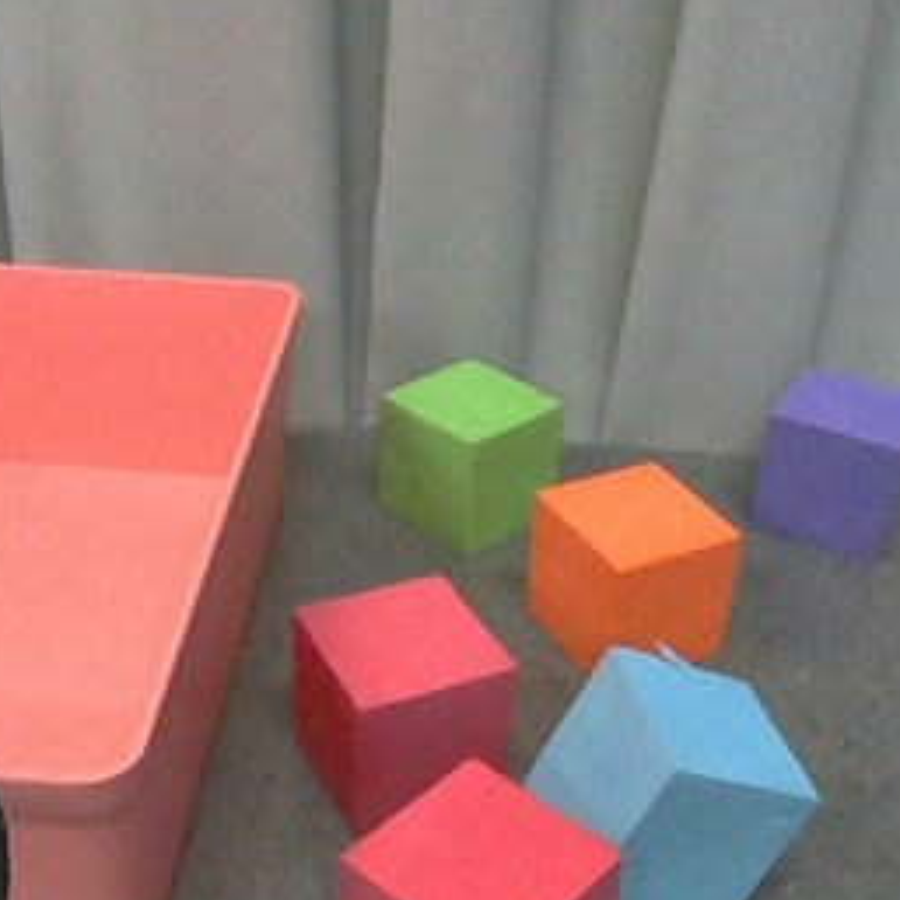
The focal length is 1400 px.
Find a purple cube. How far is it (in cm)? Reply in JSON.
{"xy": [845, 435], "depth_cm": 62.7}
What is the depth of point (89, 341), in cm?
64.2
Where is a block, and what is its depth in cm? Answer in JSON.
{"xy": [478, 898], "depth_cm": 39.1}
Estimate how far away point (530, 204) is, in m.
0.68
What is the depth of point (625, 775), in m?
0.43
